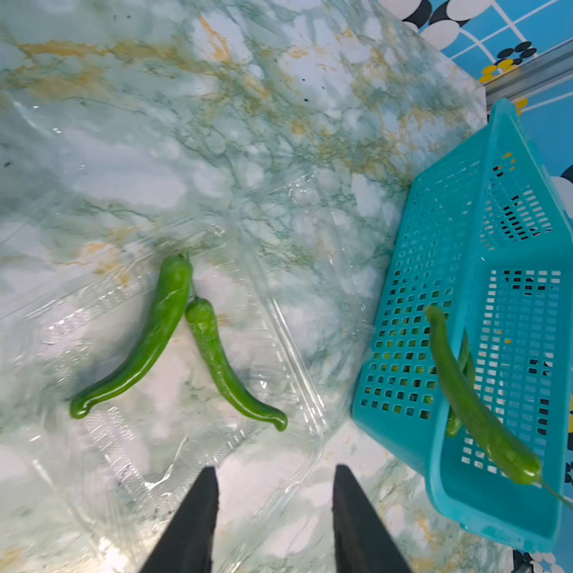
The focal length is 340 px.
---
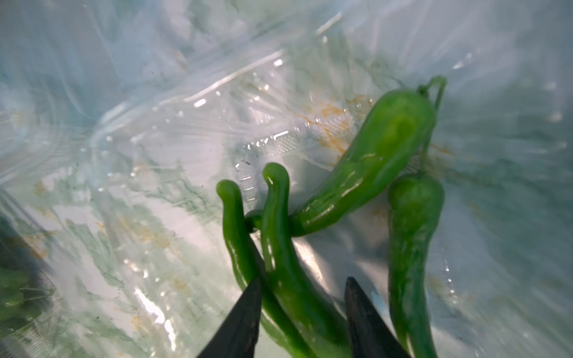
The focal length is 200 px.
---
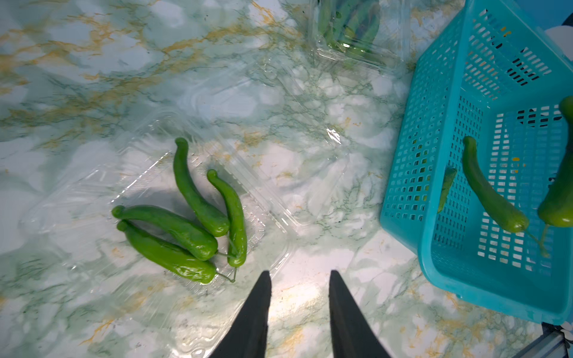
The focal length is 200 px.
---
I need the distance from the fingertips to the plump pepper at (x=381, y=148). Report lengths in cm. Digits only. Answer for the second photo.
7.1
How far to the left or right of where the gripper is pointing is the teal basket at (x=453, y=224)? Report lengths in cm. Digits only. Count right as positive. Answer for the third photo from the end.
+16.6
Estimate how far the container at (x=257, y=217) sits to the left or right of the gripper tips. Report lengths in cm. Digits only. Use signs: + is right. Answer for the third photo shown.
-4.6
